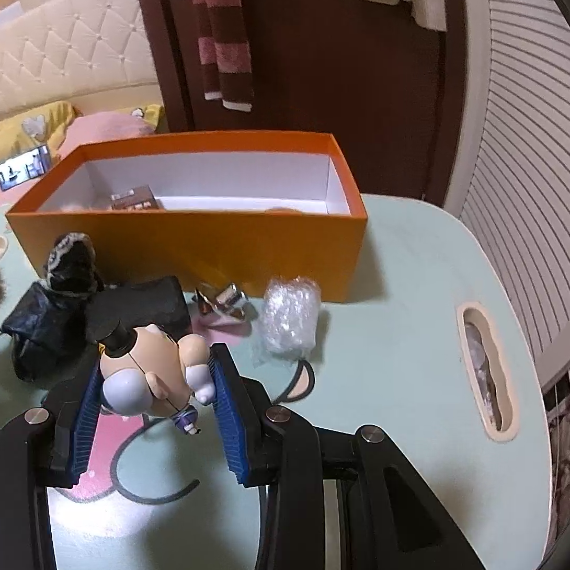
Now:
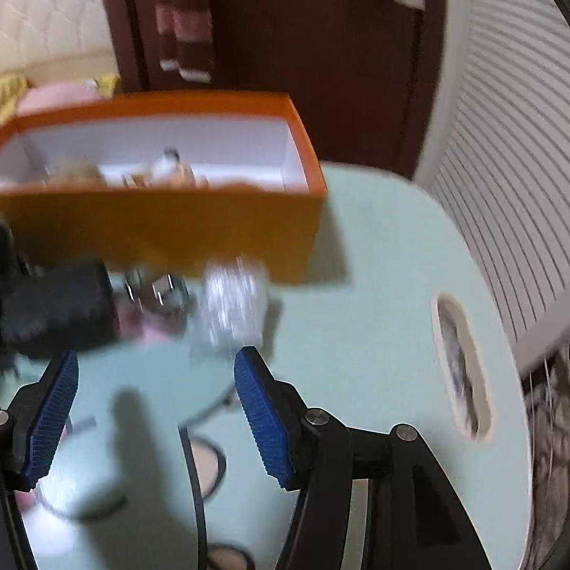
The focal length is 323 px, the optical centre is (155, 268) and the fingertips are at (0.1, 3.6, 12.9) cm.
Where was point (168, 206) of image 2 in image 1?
[224, 230]
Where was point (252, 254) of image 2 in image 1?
[303, 272]
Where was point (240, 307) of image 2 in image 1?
[298, 315]
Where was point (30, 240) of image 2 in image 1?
[101, 258]
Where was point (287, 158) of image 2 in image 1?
[331, 189]
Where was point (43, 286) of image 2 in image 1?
[122, 296]
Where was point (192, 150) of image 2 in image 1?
[244, 181]
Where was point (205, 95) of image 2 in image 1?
[254, 133]
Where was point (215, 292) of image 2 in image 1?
[275, 302]
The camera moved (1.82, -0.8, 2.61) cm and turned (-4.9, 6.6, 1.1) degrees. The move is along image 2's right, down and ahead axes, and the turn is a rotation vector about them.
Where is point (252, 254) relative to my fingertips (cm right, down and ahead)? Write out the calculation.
Same point in image 1: (303, 272)
Lens distortion: small
With the camera's turn undone = (303, 272) rotated by (4.9, -6.6, -1.1) degrees = (260, 242)
Disparity in y = 242 - 254 = -12 px
Pixels from centre = 242 - 268 = -26 px
Depth = (focal length * move down - pixels from centre * move ahead) / disparity = (323 * (-0.8) - (-26) * 2.61) / (-12) = (-258.4 - (-67.86)) / (-12) = -190.54 / (-12) = 15.9 cm
Right of the camera ~ 4.9 cm
Down from the camera ~ -0.7 cm
From the fingertips = (right, down, depth) - fingertips = (4.9, -0.7, 15.9) - (0.1, 3.6, 12.9) = (4.8, -4.3, 3.0) cm
Between the fingers? no
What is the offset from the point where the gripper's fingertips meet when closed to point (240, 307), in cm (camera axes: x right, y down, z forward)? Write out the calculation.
Same point in image 1: (298, 315)
Lens distortion: too large to triangulate
Depth by eye ~ 13.7 cm
Right of the camera = (x - centre x) * depth / focal length = (240 - 155) * 13.7 / 323 = 3.6 cm
Down from the camera = (y - centre y) * depth / focal length = (307 - 268) * 13.7 / 323 = 1.7 cm
From the fingertips = (right, down, depth) - fingertips = (3.6, 1.7, 13.7) - (0.1, 3.6, 12.9) = (3.5, -1.9, 0.8) cm
Between the fingers? maybe
